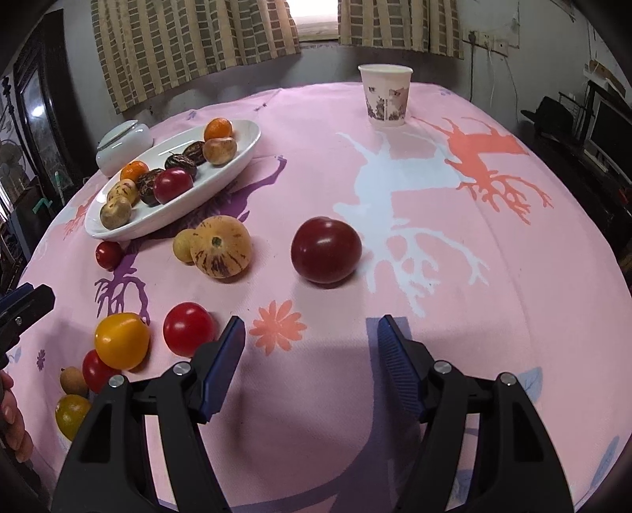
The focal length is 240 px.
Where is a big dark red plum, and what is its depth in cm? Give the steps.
Position in the image: (326, 250)
Opposite edges: (293, 238), (357, 264)
Span in pixels = sqrt((357 - 293)**2 + (264 - 238)**2) = 69 px
Real span ~ 3.9 cm
Depth = focal length * real span / span in pixels = 240 * 3.9 / 69 = 13.6 cm
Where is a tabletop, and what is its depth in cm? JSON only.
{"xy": [493, 205], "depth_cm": 15.9}
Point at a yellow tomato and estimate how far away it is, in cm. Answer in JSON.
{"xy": [121, 339], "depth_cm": 10.7}
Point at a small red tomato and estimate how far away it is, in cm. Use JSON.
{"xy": [187, 327], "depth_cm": 11.4}
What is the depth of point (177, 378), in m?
0.065
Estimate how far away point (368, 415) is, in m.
0.096
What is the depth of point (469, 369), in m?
0.097
